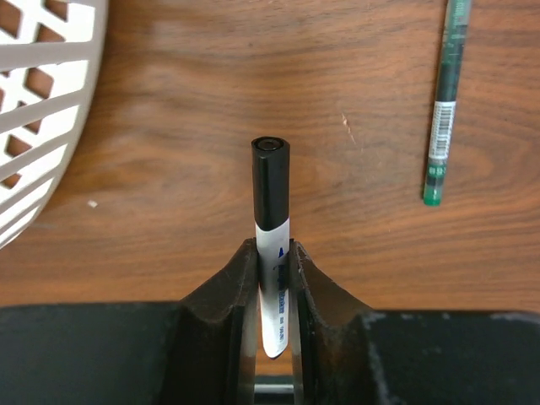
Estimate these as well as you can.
- To crop the dark pen @ 444,101 out of the photo while keeping the white pen @ 272,232, which edge should you trim from: top or bottom?
- Top
- In this photo, which edge of the dark pen @ 444,101 faces toward the white pen @ 272,232: right or left?
- Left
- Shifting the dark pen @ 444,101 which way, left or right in the camera view, would widen the horizontal gap between it and the white pen @ 272,232?
- Right
- If the image were displayed upside down on a monitor, which of the white pen @ 272,232 or the dark pen @ 444,101 would a viewer see further down the screen?
- The dark pen
